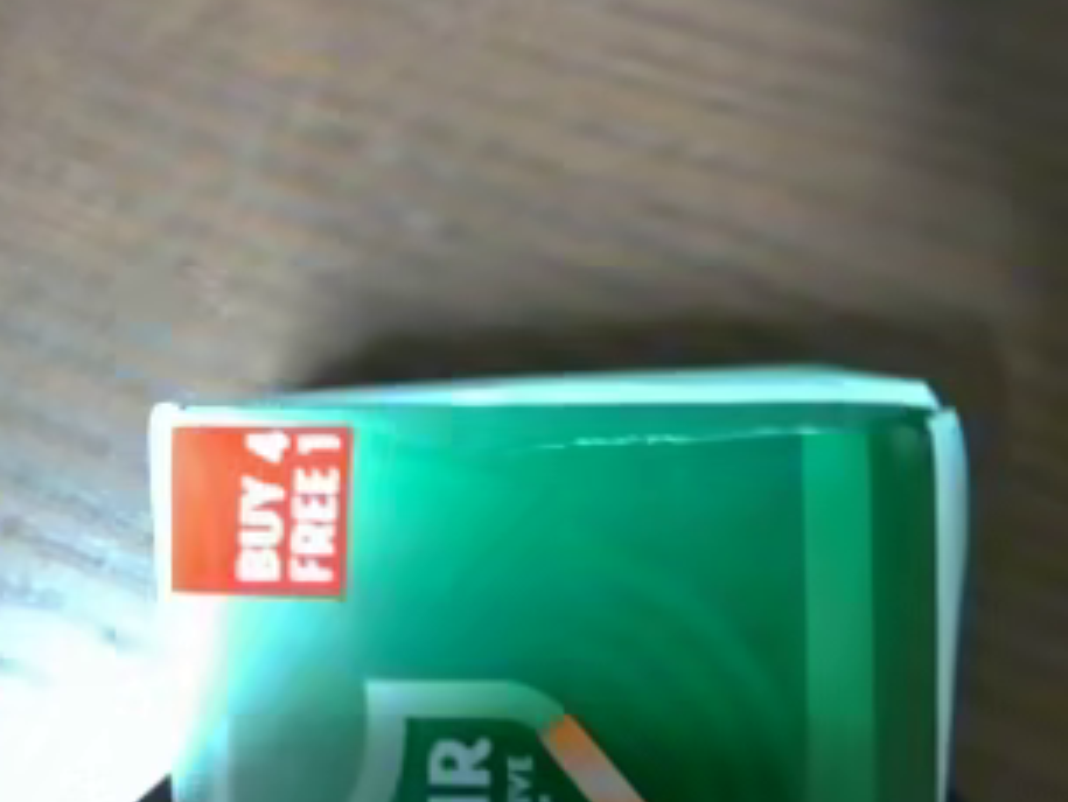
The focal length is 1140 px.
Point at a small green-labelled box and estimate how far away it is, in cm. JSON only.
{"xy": [558, 604], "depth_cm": 7.1}
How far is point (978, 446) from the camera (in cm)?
10.1
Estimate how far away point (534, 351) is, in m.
0.103
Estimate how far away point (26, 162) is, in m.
0.104
